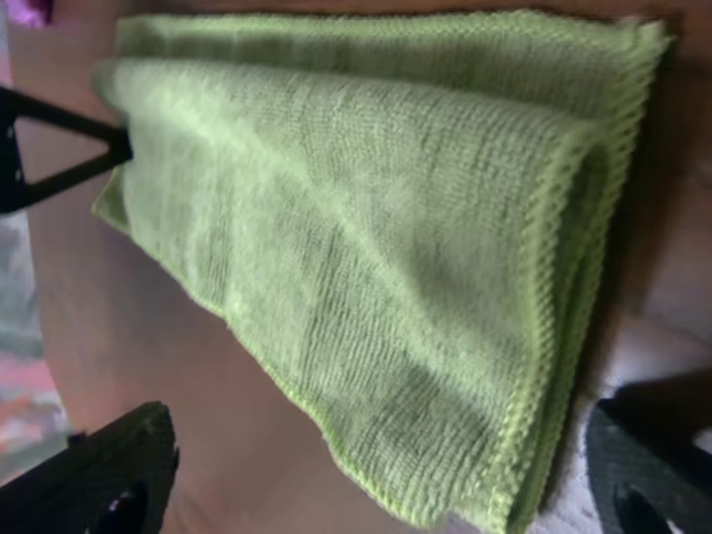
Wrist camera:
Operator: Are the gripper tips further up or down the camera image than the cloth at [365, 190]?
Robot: In the camera image, the gripper tips appear further down.
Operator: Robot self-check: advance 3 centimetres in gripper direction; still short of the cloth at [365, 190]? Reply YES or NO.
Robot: YES.
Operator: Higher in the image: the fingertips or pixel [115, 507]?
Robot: The fingertips are higher in the image.
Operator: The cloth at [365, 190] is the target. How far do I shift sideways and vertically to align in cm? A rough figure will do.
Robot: To face the cloth at [365, 190] head-on, the hand should translate 0 centimetres to the left and 4 centimetres up.
